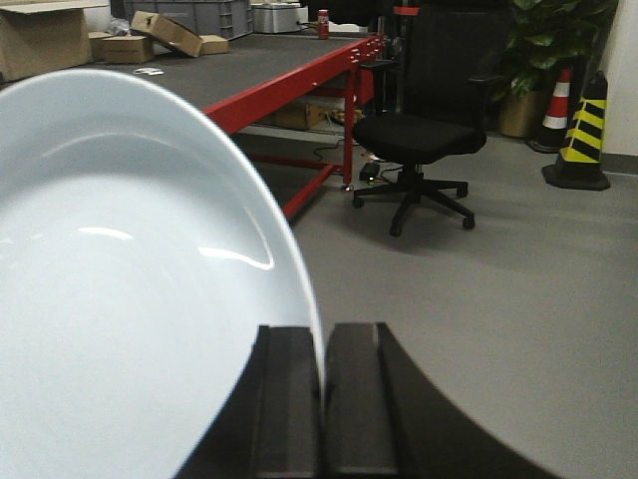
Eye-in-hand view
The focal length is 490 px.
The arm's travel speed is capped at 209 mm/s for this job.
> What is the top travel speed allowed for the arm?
209 mm/s
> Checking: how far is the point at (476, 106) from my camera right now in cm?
218 centimeters
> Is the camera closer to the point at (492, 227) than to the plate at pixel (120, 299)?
no
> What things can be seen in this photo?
A round white dish, dark gripper fingers, a black office chair, a long red-framed table, cardboard boxes, a potted plant and two warning cones.
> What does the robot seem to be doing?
It seems to be gripping a round white dish by its edge, perhaps to carry or place it.
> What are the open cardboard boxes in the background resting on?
A long table with a red frame
